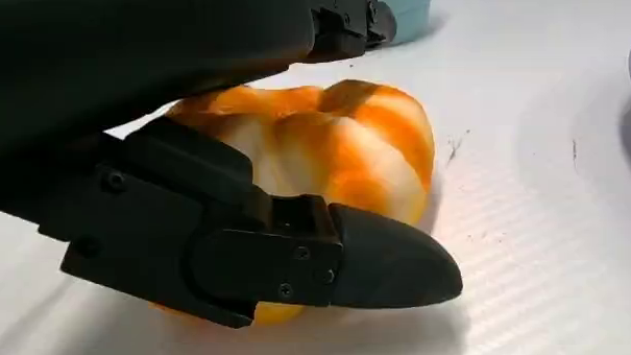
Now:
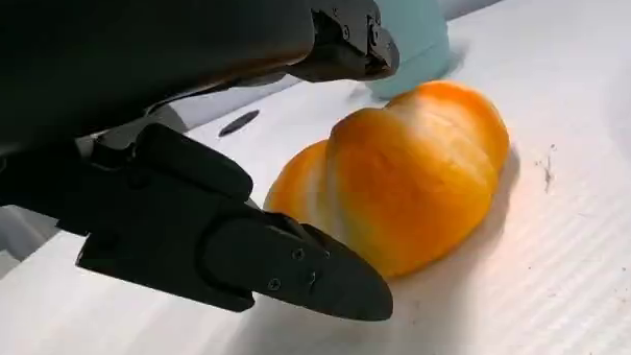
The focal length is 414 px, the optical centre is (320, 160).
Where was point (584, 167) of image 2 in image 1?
[482, 154]
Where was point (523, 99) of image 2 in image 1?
[465, 84]
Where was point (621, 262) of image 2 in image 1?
[470, 229]
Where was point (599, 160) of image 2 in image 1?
[495, 152]
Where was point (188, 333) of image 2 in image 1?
hidden
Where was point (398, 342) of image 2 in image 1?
hidden
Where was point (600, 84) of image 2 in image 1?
[528, 91]
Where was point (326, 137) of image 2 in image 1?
hidden
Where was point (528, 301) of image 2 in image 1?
hidden
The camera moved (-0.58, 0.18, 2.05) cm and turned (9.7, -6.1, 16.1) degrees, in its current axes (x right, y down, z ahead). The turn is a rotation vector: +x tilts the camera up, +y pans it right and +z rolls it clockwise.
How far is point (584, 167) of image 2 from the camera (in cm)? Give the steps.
Match in image 1: (482, 154)
Lens distortion: small
Corrected for the turn = (482, 154) rotated by (-9.7, 6.1, -16.1) degrees = (537, 171)
Shift in x = 537 - 584 = -47 px
Pixels from centre = 537 - 320 = 217 px
Depth = (focal length * move right - pixels from centre * move ahead) / shift = (414 * (-0.58) - 217 * 2.05) / (-47) = (-240.12 - 444.85) / (-47) = -684.97 / (-47) = 14.6 cm
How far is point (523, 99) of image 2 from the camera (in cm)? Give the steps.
Match in image 1: (465, 84)
Lens distortion: small
Corrected for the turn = (465, 84) rotated by (-9.7, 6.1, -16.1) degrees = (494, 109)
Shift in x = 494 - 523 = -29 px
Pixels from centre = 494 - 320 = 174 px
Depth = (focal length * move right - pixels from centre * move ahead) / shift = (414 * (-0.58) - 174 * 2.05) / (-29) = (-240.12 - 356.7) / (-29) = -596.82 / (-29) = 20.6 cm
